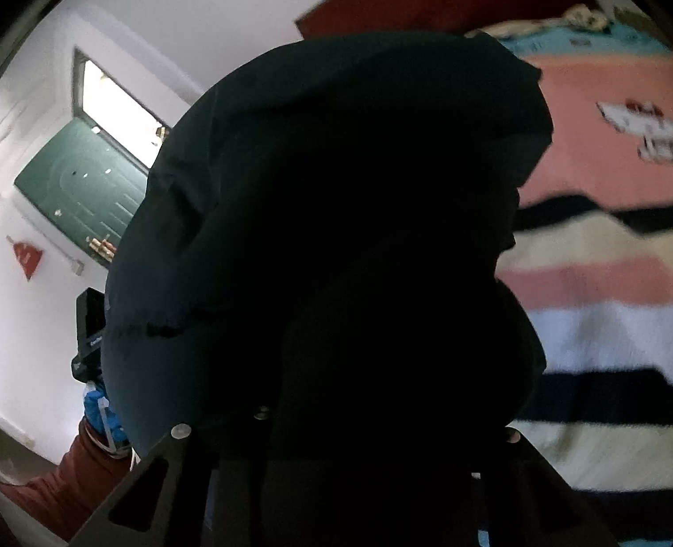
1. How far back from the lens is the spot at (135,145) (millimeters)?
I'd say 1573mm.
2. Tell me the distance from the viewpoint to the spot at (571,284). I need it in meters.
That's 0.157m.
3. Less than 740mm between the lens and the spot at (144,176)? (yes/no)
no
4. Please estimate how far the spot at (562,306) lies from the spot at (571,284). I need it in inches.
I'd say 0.9in.
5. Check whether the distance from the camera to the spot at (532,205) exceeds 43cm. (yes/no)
no
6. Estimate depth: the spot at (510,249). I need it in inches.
It's roughly 8.6in from the lens.
